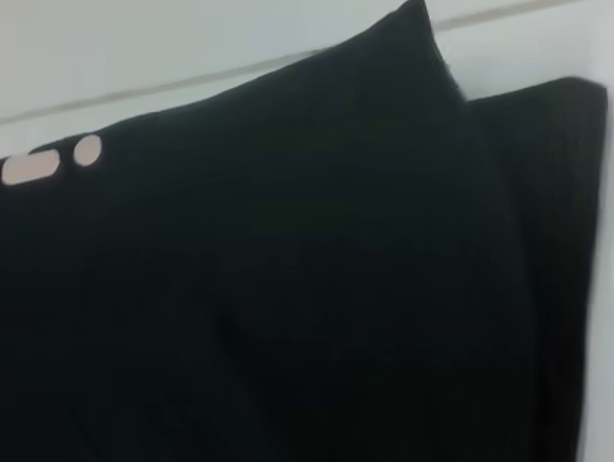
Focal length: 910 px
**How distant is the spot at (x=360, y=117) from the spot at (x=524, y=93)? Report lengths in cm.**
approximately 6 centimetres

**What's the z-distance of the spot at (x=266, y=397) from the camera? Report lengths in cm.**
approximately 28 centimetres

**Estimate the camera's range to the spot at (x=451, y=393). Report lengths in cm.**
approximately 25 centimetres

